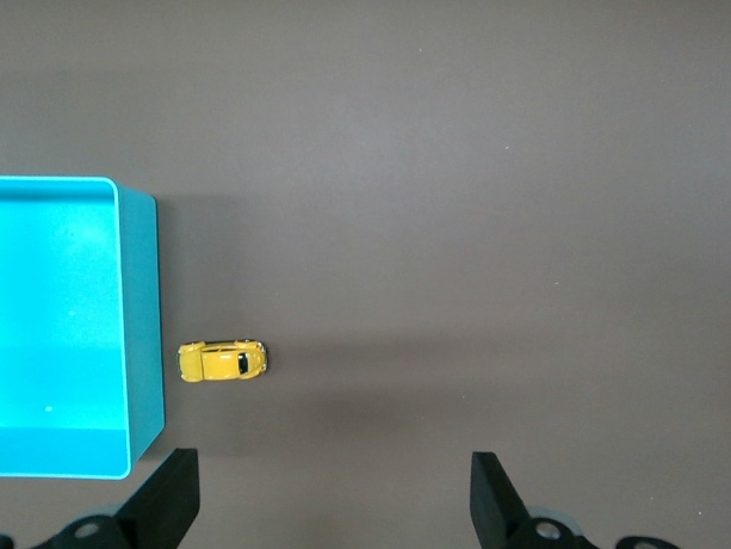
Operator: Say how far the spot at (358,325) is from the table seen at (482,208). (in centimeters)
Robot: About 20.8 cm, straight-line.
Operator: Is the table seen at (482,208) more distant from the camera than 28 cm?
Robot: Yes
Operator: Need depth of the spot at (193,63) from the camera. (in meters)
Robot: Estimated at 0.548 m.
